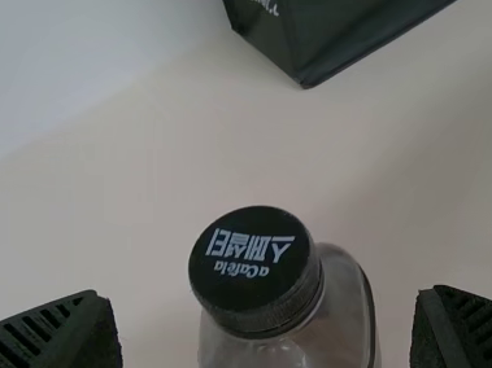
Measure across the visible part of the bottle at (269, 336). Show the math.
Real size: about 6.4 cm
Edge pixels: (198, 344), (375, 325)
Size in the image = sqrt((375 - 198)^2 + (344 - 325)^2) = 178 px
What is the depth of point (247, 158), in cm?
40.9
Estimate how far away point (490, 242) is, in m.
0.326
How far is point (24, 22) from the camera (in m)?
0.410
